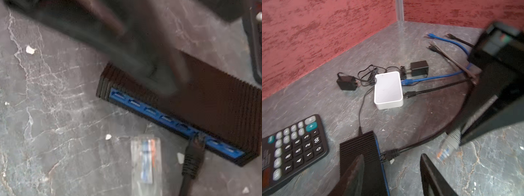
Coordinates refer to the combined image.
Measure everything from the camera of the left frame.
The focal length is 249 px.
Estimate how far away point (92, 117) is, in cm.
20.5
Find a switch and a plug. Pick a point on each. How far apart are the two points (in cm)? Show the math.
Switch: at (224, 107), depth ≈ 21.2 cm
Plug: at (146, 180), depth ≈ 9.3 cm
Offset in the image plane ≈ 7.3 cm
Depth offset = 21.2 - 9.3 = 11.9 cm
Straight-line distance = √(offset in the image plane² + depth offset²) = √(7.3² + 11.9²) = 14.0 cm
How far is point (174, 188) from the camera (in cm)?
19.5
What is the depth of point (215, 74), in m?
0.229
